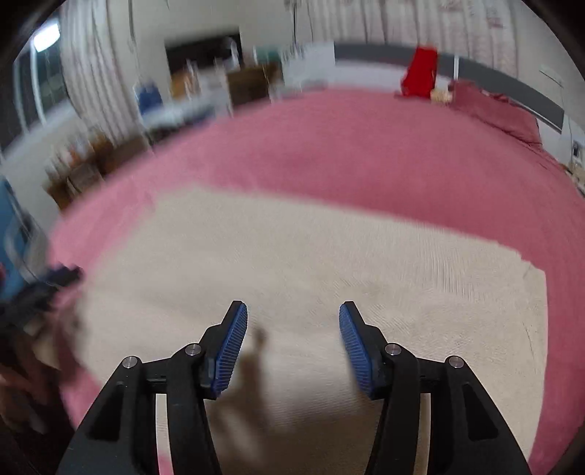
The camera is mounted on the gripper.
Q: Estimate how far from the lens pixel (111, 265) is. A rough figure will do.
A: 22cm
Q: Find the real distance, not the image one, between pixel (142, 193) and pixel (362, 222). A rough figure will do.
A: 41cm
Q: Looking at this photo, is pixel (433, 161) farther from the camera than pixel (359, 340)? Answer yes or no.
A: yes
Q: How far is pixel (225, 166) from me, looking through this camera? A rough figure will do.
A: 39cm
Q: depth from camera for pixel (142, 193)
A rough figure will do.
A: 37cm
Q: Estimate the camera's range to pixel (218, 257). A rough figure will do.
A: 20cm
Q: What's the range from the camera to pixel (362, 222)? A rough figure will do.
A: 21cm
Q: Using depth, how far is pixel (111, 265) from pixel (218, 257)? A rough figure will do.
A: 16cm
